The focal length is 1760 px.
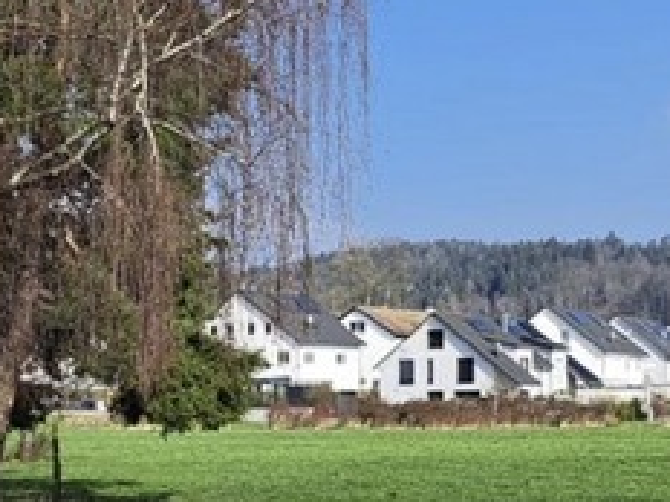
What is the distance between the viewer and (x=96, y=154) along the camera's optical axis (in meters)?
15.0

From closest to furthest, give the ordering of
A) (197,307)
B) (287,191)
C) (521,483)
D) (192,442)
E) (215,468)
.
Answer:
(287,191) < (197,307) < (521,483) < (215,468) < (192,442)

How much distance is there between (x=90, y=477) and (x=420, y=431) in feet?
121

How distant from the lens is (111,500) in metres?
30.6

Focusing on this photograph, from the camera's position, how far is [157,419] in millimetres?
26853

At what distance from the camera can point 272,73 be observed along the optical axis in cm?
1471

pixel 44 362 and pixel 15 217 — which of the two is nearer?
pixel 15 217

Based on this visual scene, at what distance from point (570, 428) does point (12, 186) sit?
63.2m

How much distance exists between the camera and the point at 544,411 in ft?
260

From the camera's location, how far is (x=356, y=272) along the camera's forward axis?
45.9 ft

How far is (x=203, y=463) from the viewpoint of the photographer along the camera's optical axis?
146ft

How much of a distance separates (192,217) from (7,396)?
11.8 meters

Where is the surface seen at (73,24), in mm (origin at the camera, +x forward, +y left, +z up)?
(14436, 2129, 1848)

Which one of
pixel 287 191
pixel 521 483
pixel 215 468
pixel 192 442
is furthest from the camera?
pixel 192 442

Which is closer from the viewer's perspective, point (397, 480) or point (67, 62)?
point (67, 62)

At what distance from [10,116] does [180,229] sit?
5.53 ft

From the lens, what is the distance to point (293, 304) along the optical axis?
49.2ft

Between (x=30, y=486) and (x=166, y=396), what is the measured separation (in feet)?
34.6

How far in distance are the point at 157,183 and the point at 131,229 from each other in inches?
16.9

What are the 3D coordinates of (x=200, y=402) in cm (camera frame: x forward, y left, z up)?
(2689, 204, -231)

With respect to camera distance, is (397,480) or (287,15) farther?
(397,480)

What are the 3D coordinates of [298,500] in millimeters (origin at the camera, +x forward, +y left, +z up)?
(29074, 592, -4115)

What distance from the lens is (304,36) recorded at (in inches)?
583
